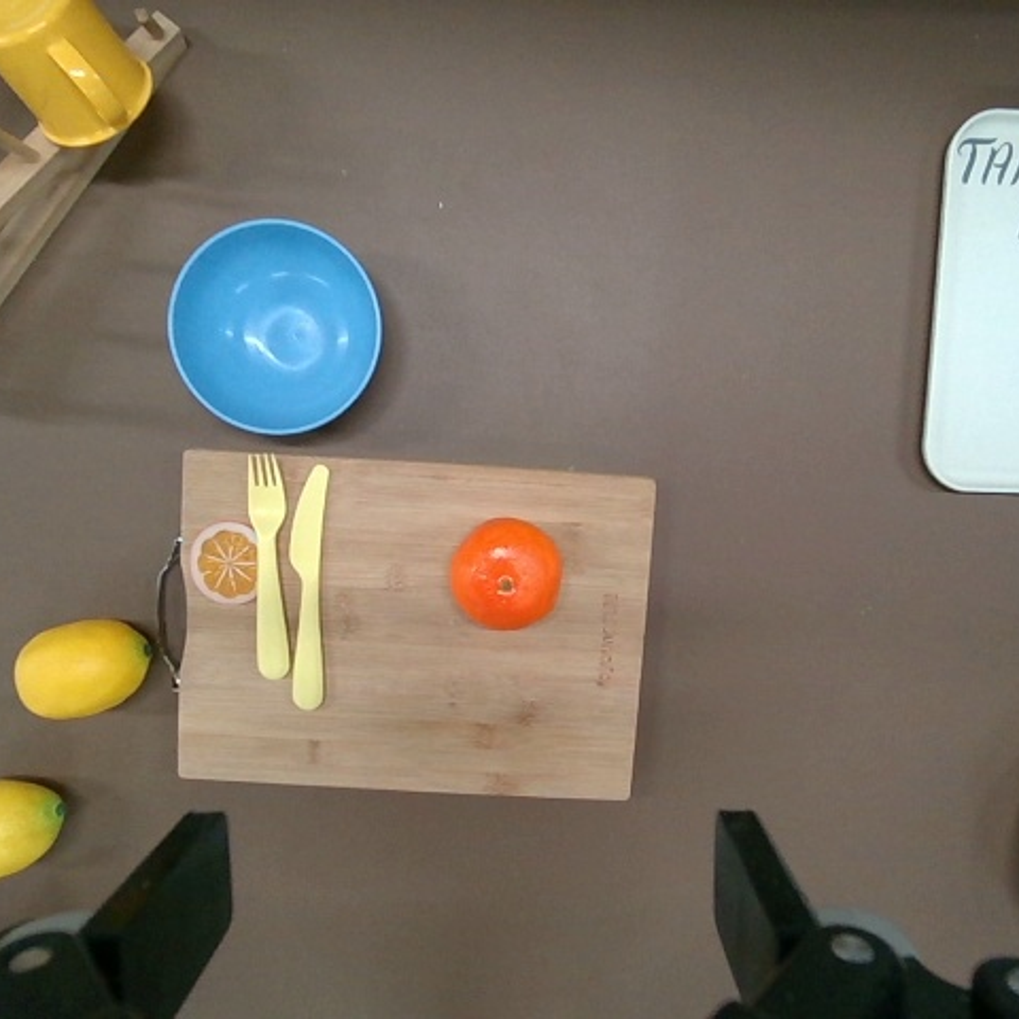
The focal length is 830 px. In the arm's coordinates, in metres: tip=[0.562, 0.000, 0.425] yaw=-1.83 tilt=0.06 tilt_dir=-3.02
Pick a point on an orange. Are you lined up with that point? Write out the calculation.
Orange: at (508, 563)
Spot straight below the gripper: (499, 534)
Gap right in the image ≈ 0.006 m
Gap up in the image ≈ -0.017 m
Image right, in the arm's axes = (cos(yaw), sin(yaw)) = (cos(-1.83), sin(-1.83)) = (-0.256, -0.967)
Image up, in the arm's axes = (-sin(yaw), cos(yaw)) = (0.967, -0.256)
Move = gap right * image right + gap up * image up = 0.006 * (-0.256, -0.967) + (-0.017) * (0.967, -0.256) = (-0.018, -0.001) m
Goal = tip + move = (0.562, 0.000) + (-0.018, -0.001) = (0.544, -0.001) m
Length of the move = sqrt((-0.018)^2 + (-0.001)^2) = 0.018 m
Lined up (within 0.02 m)? 0.018 < 0.02, so yes
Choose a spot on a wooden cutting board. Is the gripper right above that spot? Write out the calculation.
Wooden cutting board: at (442, 705)
Spot straight below the gripper: (499, 534)
Gap right in the image ≈ -0.045 m
Gap up in the image ≈ -0.131 m
Image right, in the arm's axes = (cos(yaw), sin(yaw)) = (cos(-1.83), sin(-1.83)) = (-0.256, -0.967)
Image up, in the arm's axes = (-sin(yaw), cos(yaw)) = (0.967, -0.256)
Move = gap right * image right + gap up * image up = -0.045 * (-0.256, -0.967) + (-0.131) * (0.967, -0.256) = (-0.115, 0.077) m
Goal = tip + move = (0.562, 0.000) + (-0.115, 0.077) = (0.447, 0.077) m
Length of the move = sqrt((-0.115)^2 + 0.077^2) = 0.138 m
Lined up (within 0.02 m)? 0.138 >= 0.02, so no
